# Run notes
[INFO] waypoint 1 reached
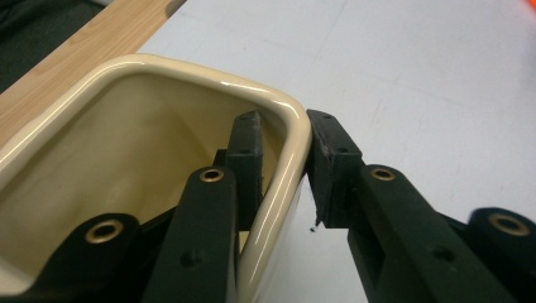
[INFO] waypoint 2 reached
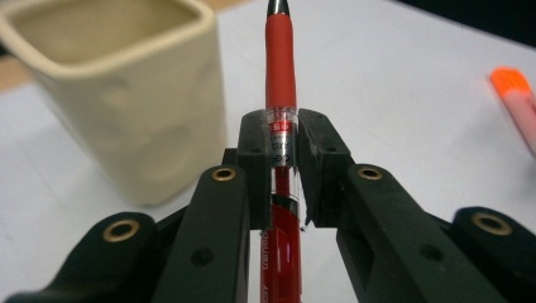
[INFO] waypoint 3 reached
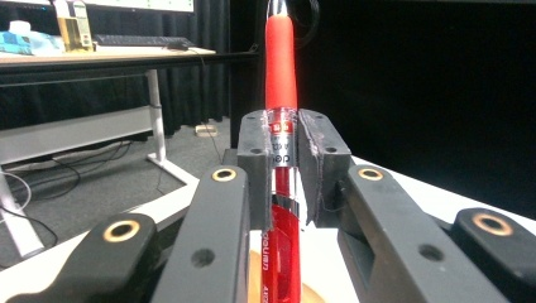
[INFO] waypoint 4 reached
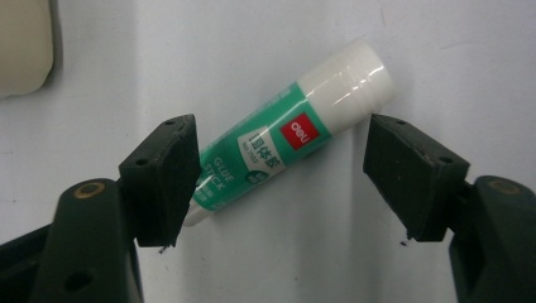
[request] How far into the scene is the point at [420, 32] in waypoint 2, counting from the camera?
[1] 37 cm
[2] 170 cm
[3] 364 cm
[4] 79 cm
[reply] [1]
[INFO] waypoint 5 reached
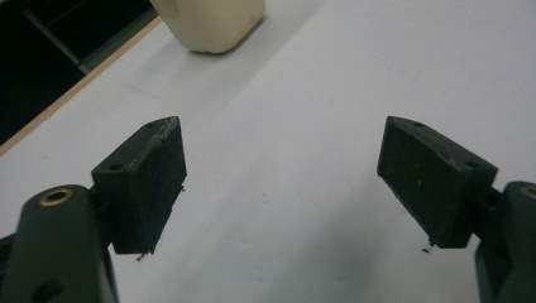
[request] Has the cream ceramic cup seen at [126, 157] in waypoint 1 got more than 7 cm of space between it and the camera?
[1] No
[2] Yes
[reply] [2]
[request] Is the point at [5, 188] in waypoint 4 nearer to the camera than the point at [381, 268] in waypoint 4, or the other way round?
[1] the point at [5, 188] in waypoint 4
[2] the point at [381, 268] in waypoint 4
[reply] [2]
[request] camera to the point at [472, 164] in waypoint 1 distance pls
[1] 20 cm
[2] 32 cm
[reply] [1]
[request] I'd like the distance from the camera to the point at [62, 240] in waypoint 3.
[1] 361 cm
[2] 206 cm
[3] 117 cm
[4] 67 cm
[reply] [3]
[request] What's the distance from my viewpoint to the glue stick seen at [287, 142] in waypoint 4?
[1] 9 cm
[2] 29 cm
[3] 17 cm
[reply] [1]
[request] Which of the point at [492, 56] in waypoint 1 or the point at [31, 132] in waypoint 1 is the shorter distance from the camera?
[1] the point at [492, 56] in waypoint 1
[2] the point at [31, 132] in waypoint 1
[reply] [2]
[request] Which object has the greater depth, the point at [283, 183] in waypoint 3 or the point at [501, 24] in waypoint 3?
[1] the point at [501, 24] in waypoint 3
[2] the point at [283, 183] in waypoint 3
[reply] [1]
